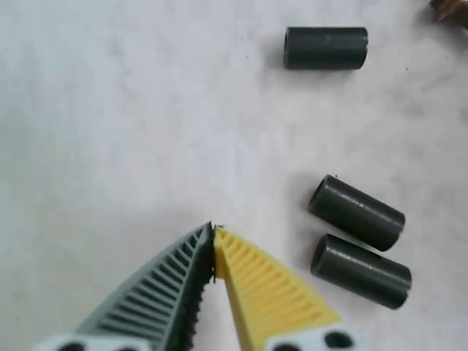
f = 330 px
Am I right that the lone sleeve is wider than 4 centimeters? -> No.
Let me know the length of the lone sleeve. -> 3.6 centimeters.
How far is the lone sleeve from me, looking through this camera? -> 14.6 centimeters.
